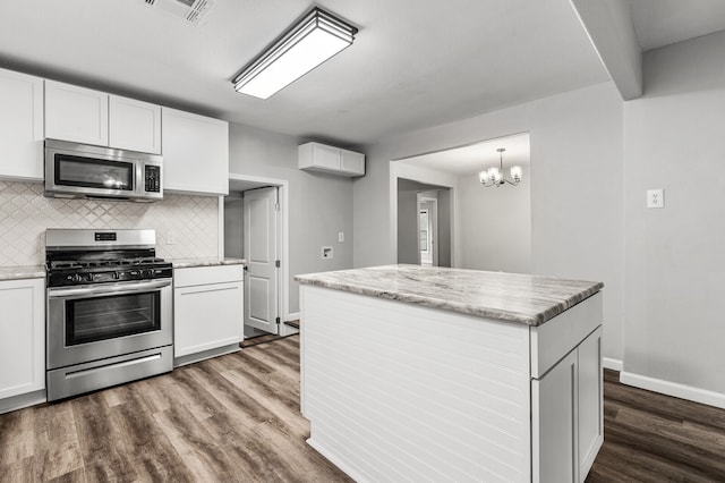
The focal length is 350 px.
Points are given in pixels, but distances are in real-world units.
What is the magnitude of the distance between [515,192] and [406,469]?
6.46 m

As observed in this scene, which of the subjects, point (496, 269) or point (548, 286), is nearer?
point (548, 286)

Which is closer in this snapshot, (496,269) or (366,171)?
(366,171)

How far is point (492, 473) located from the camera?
3.86 feet

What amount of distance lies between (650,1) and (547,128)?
128 cm

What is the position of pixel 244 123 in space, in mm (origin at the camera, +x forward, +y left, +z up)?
(4055, 1367, 1367)

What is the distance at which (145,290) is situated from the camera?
9.68 feet

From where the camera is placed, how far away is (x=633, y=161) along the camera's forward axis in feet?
8.98

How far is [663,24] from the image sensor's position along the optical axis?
92.3 inches

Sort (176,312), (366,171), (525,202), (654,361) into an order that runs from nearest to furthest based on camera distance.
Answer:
1. (654,361)
2. (176,312)
3. (366,171)
4. (525,202)

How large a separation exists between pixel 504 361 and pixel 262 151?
387 cm

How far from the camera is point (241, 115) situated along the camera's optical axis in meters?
3.80

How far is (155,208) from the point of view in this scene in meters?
3.50

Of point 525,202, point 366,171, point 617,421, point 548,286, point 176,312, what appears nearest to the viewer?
point 548,286

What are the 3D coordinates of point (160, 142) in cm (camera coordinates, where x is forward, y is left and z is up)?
(322, 185, 91)

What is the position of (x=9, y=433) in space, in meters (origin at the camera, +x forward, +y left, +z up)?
(2.13, 2.14, -1.16)

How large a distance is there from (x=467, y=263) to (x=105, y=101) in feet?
21.6

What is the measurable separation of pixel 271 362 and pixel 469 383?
8.42 ft

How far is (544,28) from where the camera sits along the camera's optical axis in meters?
2.23

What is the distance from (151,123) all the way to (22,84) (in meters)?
0.84

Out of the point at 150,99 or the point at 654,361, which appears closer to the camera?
the point at 654,361

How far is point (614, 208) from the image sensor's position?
9.75ft

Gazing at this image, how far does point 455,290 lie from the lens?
148cm
